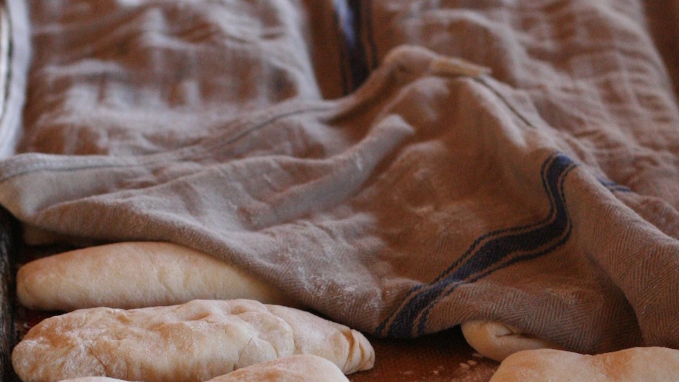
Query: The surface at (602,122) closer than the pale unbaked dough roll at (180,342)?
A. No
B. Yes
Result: A
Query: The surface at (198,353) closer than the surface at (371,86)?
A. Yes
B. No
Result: A
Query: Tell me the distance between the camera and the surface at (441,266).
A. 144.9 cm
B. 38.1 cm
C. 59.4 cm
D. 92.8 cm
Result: D
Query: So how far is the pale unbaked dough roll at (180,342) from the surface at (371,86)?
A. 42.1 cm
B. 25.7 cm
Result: B
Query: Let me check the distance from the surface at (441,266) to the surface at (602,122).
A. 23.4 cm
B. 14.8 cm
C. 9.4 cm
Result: B
